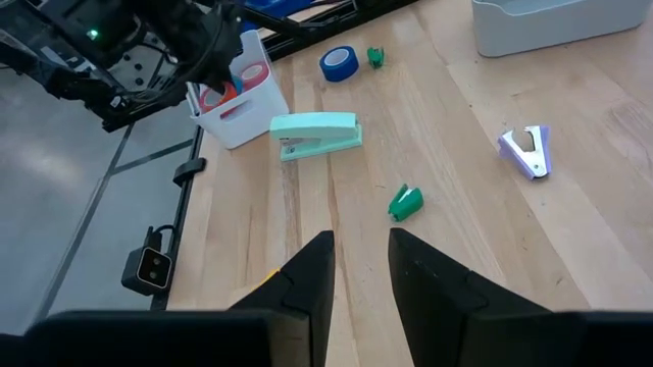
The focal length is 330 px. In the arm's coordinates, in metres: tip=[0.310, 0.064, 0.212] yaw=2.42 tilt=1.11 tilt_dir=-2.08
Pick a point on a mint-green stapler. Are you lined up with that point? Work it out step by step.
Mint-green stapler: pixel (313, 133)
Where the gripper would land, going straight down: below the picture
Offset right in the picture ≈ -0.099 m
Offset up in the picture ≈ 0.270 m
Picture right, in the arm's axes = (cos(yaw), sin(yaw)) = (cos(2.42), sin(2.42)) = (-0.751, 0.661)
Picture up, in the arm's axes = (-sin(yaw), cos(yaw)) = (-0.661, -0.751)
Move = offset right × picture right + offset up × picture up = -0.099 × (-0.751, 0.661) + 0.270 × (-0.661, -0.751) = (-0.104, -0.268) m
Goal = tip + move = (0.310, 0.064) + (-0.104, -0.268) = (0.206, -0.204) m
Distance to move = √((-0.104)² + (-0.268)²) = 0.287 m
Lined up (within 0.02 m)? 0.287 ≥ 0.02, so no
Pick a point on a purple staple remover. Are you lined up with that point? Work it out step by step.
Purple staple remover: pixel (532, 161)
Where the gripper would land, going straight down: below the picture
Offset right in the picture ≈ 0.121 m
Offset up in the picture ≈ 0.169 m
Picture right, in the arm's axes = (cos(yaw), sin(yaw)) = (cos(2.42), sin(2.42)) = (-0.751, 0.661)
Picture up, in the arm's axes = (-sin(yaw), cos(yaw)) = (-0.661, -0.751)
Move = offset right × picture right + offset up × picture up = 0.121 × (-0.751, 0.661) + 0.169 × (-0.661, -0.751) = (-0.203, -0.047) m
Goal = tip + move = (0.310, 0.064) + (-0.203, -0.047) = (0.107, 0.017) m
Distance to move = √((-0.203)² + (-0.047)²) = 0.208 m
Lined up (within 0.02 m)? 0.208 ≥ 0.02, so no
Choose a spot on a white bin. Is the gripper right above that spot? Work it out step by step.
White bin: pixel (259, 105)
Where the gripper would land, going straight down: below the picture
Offset right in the picture ≈ -0.181 m
Offset up in the picture ≈ 0.346 m
Picture right, in the arm's axes = (cos(yaw), sin(yaw)) = (cos(2.42), sin(2.42)) = (-0.751, 0.661)
Picture up, in the arm's axes = (-sin(yaw), cos(yaw)) = (-0.661, -0.751)
Move = offset right × picture right + offset up × picture up = -0.181 × (-0.751, 0.661) + 0.346 × (-0.661, -0.751) = (-0.093, -0.379) m
Goal = tip + move = (0.310, 0.064) + (-0.093, -0.379) = (0.217, -0.315) m
Distance to move = √((-0.093)² + (-0.379)²) = 0.390 m
Lined up (within 0.02 m)? 0.390 ≥ 0.02, so no
